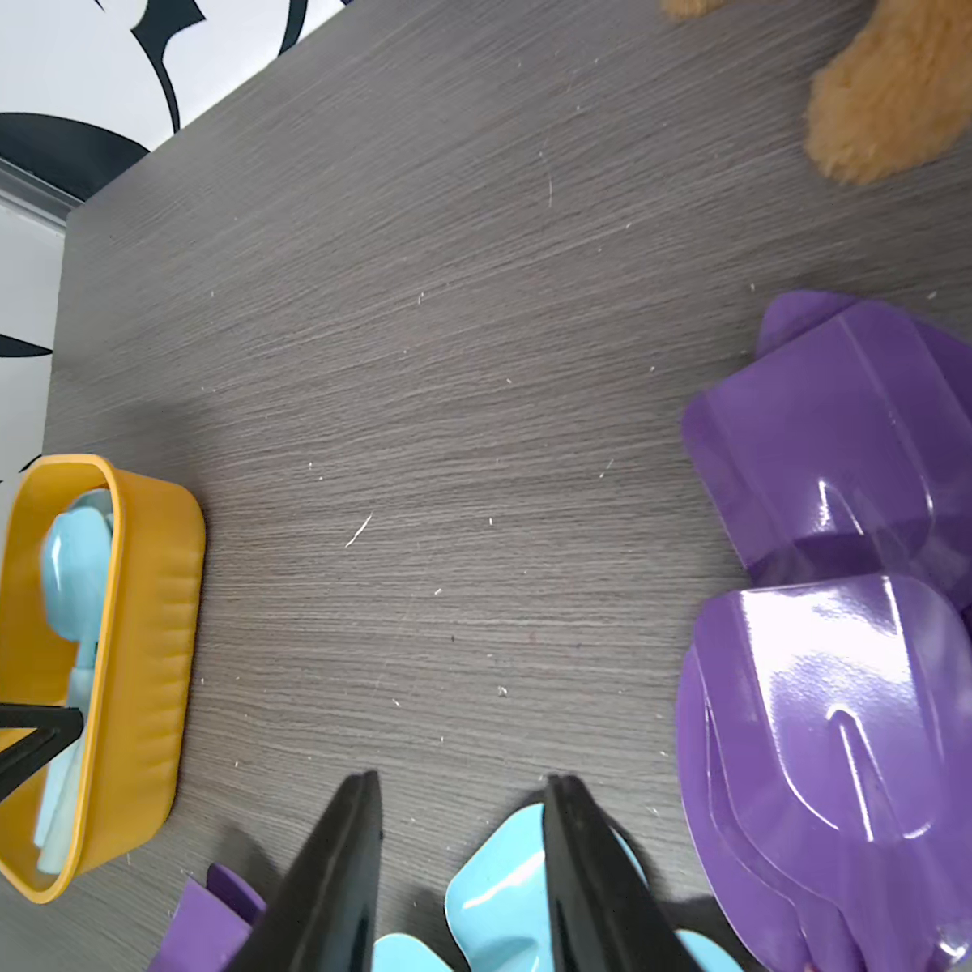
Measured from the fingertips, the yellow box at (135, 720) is 12.2 inches away.
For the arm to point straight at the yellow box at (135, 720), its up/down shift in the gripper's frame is 6.7 inches down.
